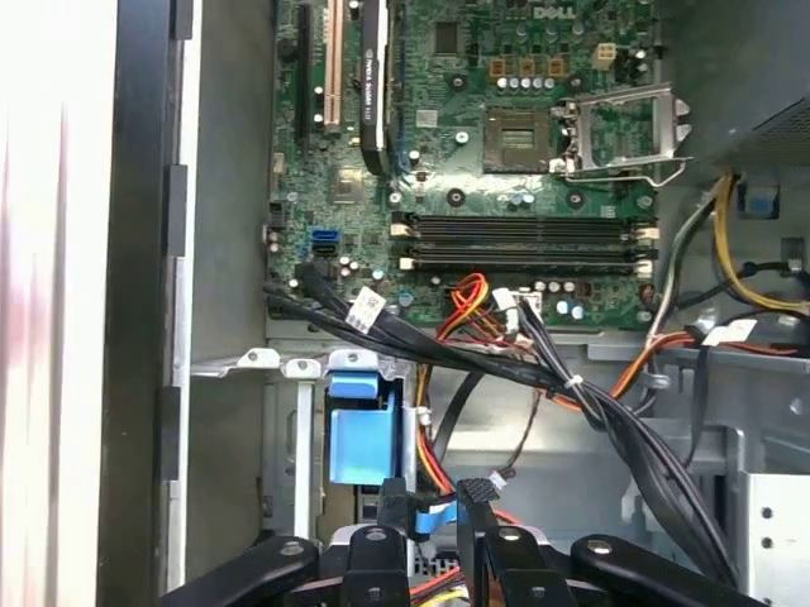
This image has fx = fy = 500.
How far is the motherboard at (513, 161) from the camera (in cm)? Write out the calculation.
Real size ≈ 23.2 cm
Edge pixels: (273, 156), (648, 165)
Size in the image = √((648 − 273)² + (165 − 156)²) = 375 px
Distance = focal length × real size ÷ size in the image = 500 × 23.2 ÷ 375 = 30.9 cm
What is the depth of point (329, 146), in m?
0.33
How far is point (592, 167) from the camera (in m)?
0.30
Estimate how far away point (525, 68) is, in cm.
31.6
